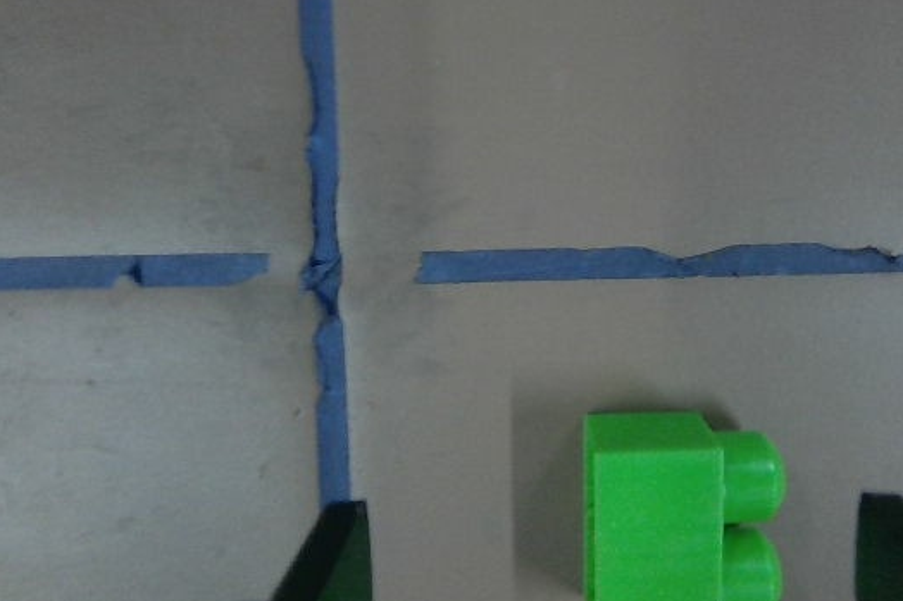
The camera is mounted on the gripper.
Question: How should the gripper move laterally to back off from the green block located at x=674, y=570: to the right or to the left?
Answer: Left

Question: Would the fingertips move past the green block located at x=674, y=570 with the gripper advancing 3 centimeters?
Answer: No

